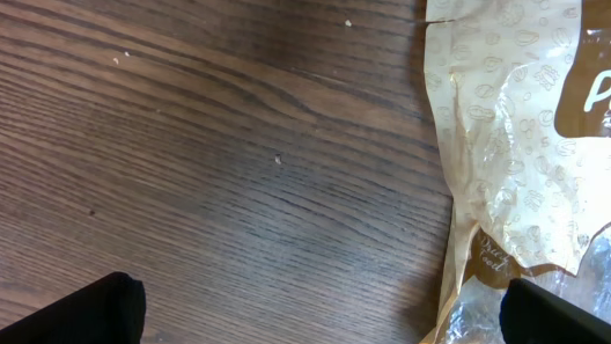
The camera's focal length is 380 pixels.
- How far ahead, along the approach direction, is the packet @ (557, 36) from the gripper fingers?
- 1.8 in
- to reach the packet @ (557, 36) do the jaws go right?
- yes
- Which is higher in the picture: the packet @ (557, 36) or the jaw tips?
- the packet @ (557, 36)
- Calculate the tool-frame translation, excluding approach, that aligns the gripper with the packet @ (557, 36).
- right by 2.9 in; up by 2.3 in
